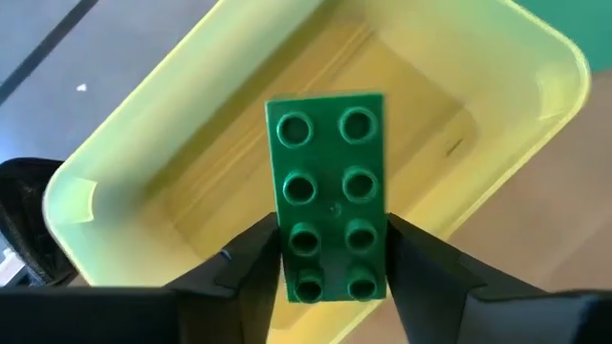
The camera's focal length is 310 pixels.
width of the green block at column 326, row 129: 0.031m
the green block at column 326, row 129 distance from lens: 0.084m
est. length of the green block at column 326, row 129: 0.061m
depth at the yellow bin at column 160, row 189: 0.183m
